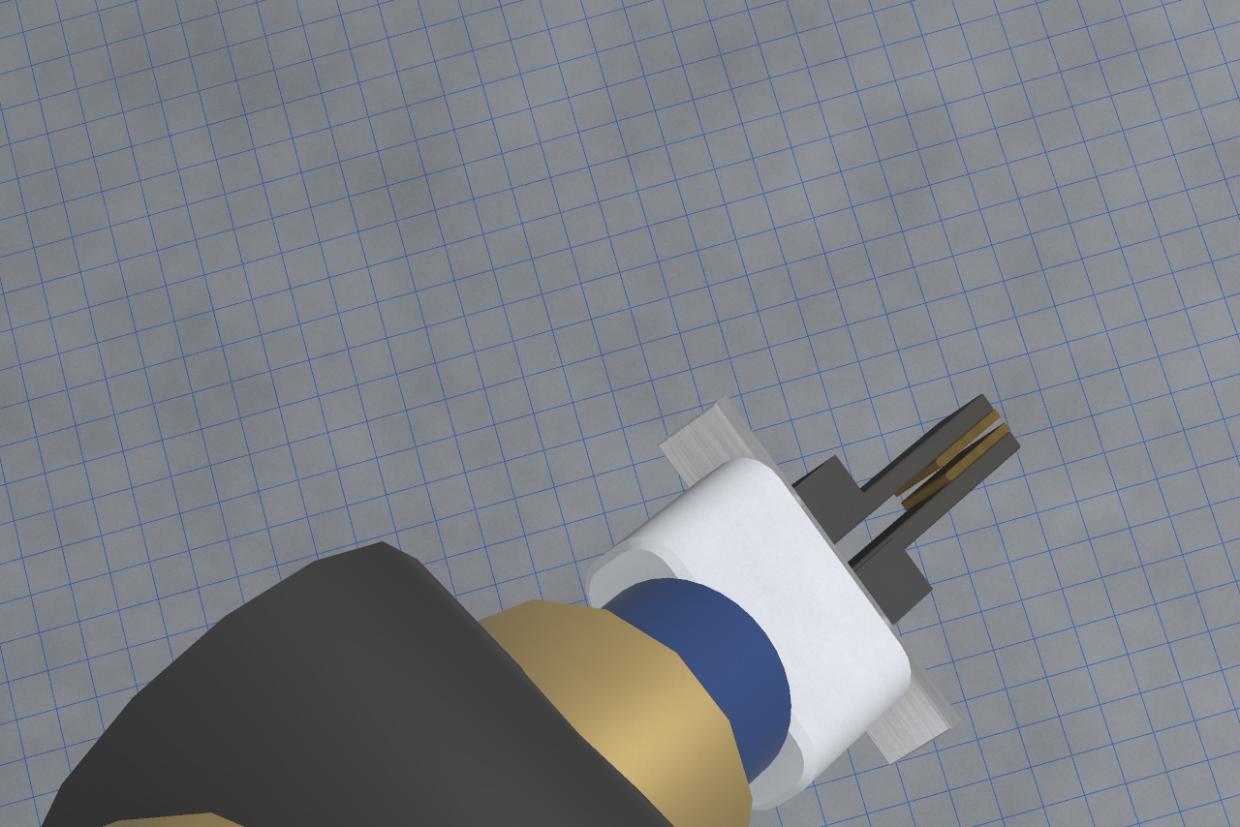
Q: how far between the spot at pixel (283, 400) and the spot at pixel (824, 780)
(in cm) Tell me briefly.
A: Roughly 23 cm.
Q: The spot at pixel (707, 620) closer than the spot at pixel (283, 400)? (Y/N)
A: Y.
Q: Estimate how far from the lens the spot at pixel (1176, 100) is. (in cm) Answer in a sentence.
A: The depth is 140 cm.
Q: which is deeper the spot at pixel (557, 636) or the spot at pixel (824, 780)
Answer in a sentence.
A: The spot at pixel (824, 780) is further.
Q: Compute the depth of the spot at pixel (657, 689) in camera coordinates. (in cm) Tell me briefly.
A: About 80 cm.
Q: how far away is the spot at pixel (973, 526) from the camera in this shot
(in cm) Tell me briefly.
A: About 135 cm from the camera.
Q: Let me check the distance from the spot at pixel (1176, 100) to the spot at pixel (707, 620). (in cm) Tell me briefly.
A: Around 61 cm, point to point.
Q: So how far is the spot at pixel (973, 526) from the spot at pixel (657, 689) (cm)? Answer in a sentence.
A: That's roughly 57 cm.
